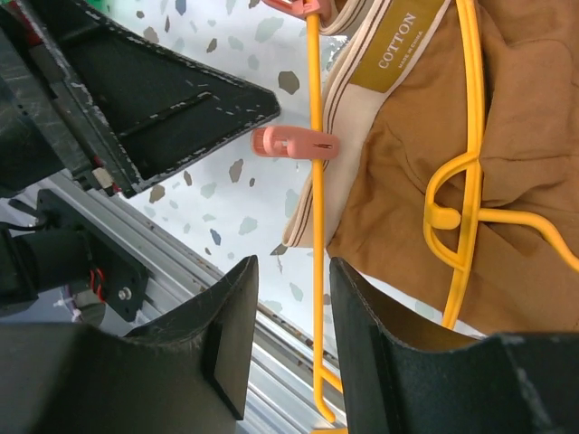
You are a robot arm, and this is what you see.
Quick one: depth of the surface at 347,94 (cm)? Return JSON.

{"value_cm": 20.3}

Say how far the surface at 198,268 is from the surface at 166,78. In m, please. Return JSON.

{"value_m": 0.209}

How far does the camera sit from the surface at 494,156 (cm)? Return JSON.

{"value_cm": 15.8}

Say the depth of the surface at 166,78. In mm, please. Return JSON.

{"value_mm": 153}

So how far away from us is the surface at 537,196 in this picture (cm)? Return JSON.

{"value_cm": 17.6}

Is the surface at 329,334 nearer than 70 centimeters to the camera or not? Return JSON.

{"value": true}

